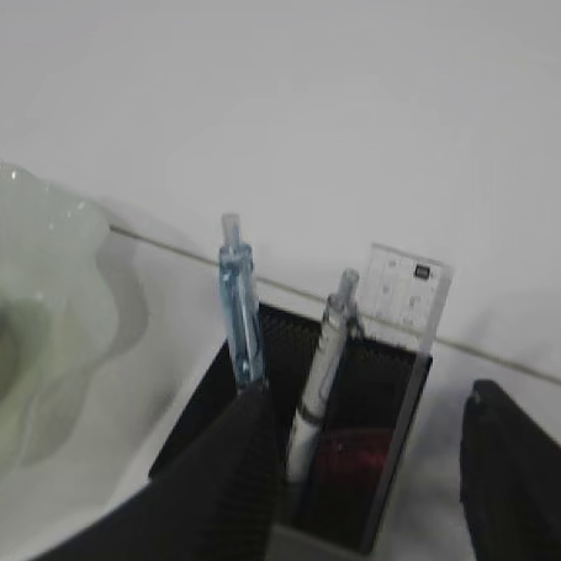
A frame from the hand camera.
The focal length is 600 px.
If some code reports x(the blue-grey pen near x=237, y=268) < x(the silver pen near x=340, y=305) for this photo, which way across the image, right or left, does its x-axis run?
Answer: Right
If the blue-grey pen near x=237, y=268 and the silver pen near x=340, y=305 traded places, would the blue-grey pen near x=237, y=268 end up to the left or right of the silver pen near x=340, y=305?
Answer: Right
